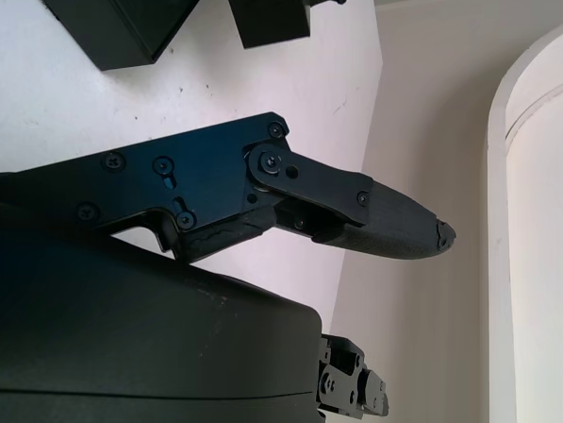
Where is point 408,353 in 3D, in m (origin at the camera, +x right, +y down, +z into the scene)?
(0.217, 0.242, 0.618)

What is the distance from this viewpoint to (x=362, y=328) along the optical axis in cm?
66.4

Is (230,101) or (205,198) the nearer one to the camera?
(205,198)

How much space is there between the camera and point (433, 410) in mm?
569

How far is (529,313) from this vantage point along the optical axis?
24.21 inches

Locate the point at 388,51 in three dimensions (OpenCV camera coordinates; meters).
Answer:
(0.267, -0.399, 0.918)

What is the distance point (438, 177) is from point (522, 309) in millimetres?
286

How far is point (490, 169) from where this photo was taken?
0.616 meters

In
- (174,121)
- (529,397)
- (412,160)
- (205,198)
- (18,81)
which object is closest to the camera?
(205,198)

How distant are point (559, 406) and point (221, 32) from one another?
0.700 m

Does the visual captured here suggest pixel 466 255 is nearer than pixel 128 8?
No

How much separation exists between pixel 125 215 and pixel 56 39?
15.3 centimetres

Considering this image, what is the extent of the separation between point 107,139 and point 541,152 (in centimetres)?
80.8

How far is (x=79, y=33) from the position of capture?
181mm

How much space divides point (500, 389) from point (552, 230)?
0.334 m

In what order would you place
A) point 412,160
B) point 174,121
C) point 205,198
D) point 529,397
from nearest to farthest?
point 205,198 < point 174,121 < point 529,397 < point 412,160

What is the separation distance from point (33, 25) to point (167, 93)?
85 mm

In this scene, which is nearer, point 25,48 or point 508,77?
point 25,48

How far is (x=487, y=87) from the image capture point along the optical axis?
30.50 inches

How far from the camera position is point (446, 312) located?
2.038 ft

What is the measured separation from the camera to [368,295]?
26.98 inches

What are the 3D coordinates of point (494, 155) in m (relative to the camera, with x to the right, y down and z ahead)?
(0.368, -0.097, 0.623)

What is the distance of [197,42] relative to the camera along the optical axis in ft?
0.881
